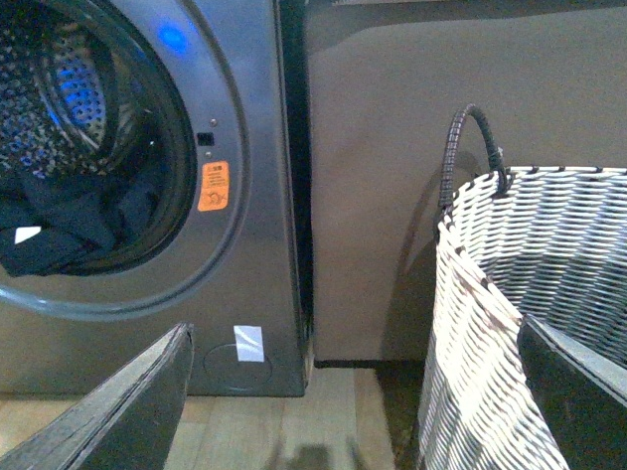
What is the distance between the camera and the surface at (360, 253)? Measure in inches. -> 17.5 in from the camera.
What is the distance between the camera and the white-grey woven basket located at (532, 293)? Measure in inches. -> 18.9 in from the camera.
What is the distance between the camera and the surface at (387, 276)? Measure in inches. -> 18.0 in from the camera.
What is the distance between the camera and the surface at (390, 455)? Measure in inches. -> 22.1 in from the camera.
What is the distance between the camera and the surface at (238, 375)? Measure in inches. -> 21.6 in from the camera.
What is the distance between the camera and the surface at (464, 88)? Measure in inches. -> 13.4 in from the camera.
